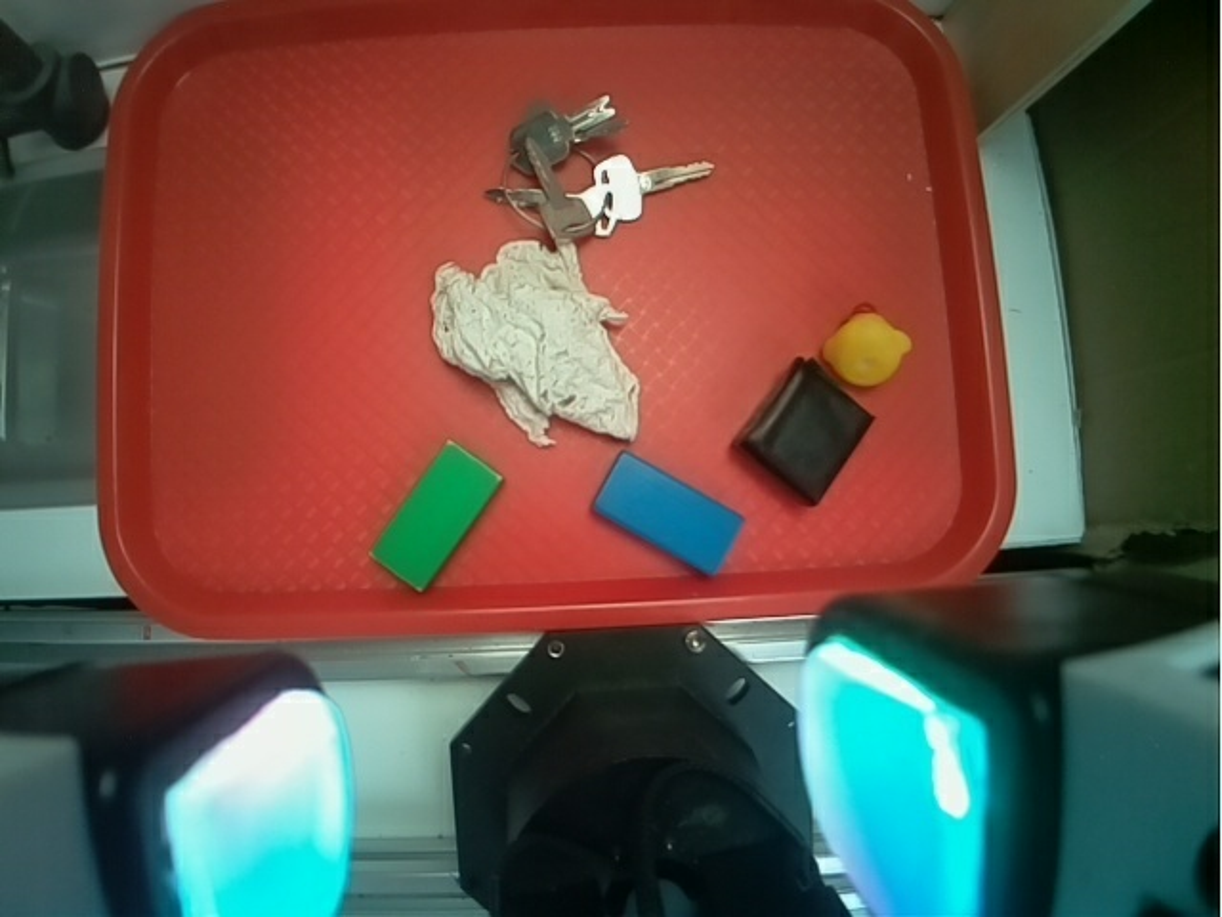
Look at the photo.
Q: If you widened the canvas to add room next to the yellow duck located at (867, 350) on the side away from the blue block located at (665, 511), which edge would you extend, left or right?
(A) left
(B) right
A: B
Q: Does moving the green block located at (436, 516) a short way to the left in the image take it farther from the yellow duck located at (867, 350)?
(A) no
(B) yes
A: B
